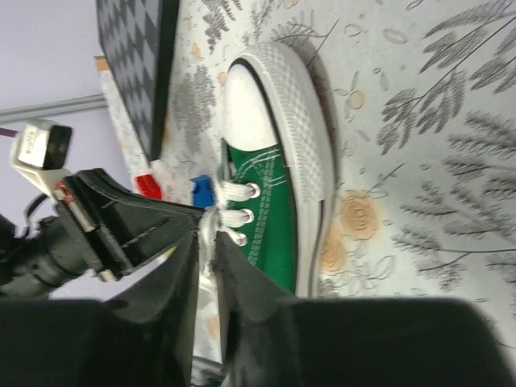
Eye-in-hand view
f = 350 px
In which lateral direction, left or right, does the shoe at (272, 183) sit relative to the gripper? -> right
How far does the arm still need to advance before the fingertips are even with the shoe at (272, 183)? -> 5.2 centimeters
